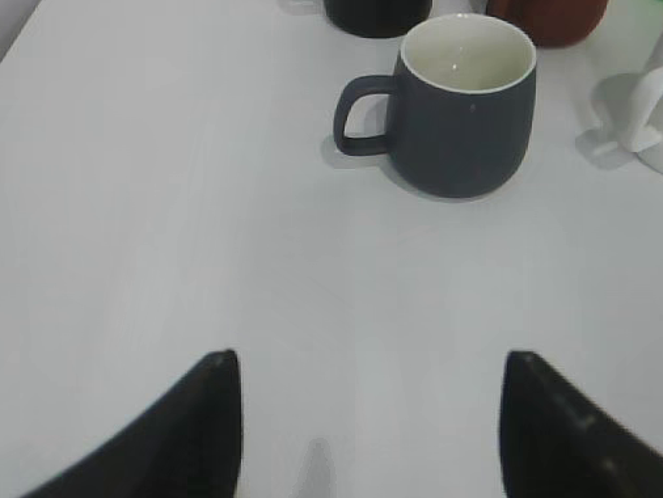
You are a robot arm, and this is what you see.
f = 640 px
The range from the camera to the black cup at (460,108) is 34.5 centimeters.
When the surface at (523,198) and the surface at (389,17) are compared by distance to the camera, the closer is the surface at (523,198).
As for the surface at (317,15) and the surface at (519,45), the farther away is the surface at (317,15).
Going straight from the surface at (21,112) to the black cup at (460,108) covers 31.0 centimeters.
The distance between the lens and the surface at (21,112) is 46.1 centimeters.
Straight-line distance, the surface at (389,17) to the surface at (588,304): 28.0 centimeters.
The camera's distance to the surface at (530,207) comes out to 38.9 centimeters.
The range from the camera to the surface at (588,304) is 34.2 centimeters.
